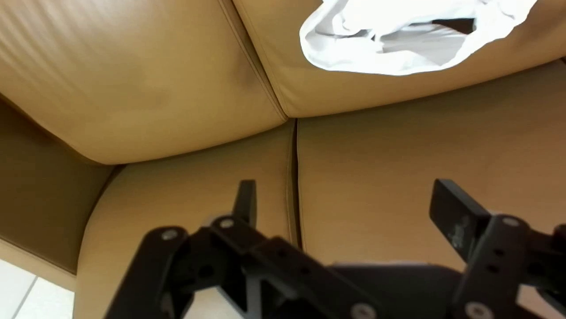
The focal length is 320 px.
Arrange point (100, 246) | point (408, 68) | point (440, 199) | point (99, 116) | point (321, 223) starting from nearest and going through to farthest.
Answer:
1. point (440, 199)
2. point (408, 68)
3. point (321, 223)
4. point (99, 116)
5. point (100, 246)

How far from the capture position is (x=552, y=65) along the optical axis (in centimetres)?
62.8

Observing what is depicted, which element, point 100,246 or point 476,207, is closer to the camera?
point 476,207

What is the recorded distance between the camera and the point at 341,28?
0.480 metres

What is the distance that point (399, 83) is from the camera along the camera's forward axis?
63.6 centimetres

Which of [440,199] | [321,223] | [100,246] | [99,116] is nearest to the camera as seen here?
[440,199]

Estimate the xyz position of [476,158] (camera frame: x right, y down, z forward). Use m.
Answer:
(0.339, -0.004, 0.576)

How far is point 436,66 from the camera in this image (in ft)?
1.309

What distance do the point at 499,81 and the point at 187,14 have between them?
1.976 feet

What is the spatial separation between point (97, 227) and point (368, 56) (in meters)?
0.767

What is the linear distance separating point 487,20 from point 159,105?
0.585 meters

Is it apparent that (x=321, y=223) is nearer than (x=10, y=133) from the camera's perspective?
Yes

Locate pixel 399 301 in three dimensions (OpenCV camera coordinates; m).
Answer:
(0.029, 0.036, 0.083)

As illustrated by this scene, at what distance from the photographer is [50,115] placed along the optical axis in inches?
27.77

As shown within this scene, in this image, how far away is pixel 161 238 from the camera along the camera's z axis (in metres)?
0.103

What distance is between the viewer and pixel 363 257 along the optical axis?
552mm

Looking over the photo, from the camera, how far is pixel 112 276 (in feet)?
2.422

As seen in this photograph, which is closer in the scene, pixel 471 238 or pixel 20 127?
pixel 471 238

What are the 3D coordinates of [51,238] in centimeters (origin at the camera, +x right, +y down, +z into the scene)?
(-55.0, 18.2, 76.5)

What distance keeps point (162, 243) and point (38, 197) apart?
2.745 feet

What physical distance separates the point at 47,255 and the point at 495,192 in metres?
0.939

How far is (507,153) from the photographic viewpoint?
563mm

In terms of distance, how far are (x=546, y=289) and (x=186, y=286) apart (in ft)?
0.414
